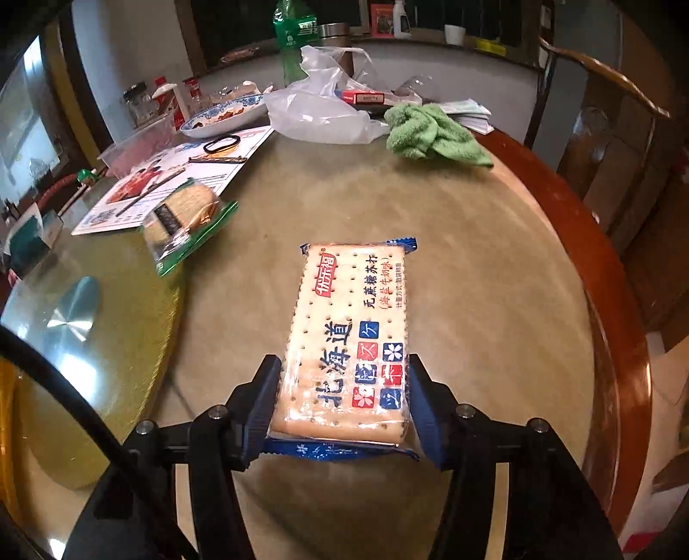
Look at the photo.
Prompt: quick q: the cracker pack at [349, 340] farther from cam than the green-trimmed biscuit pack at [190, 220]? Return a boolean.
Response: False

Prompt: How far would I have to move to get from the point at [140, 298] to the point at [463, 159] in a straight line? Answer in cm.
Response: 32.5

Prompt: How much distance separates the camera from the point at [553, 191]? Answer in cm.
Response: 23.4

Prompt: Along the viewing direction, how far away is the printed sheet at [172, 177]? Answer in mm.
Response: 270

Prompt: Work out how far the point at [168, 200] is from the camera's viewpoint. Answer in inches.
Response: 7.9

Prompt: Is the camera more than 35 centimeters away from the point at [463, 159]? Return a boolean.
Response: False

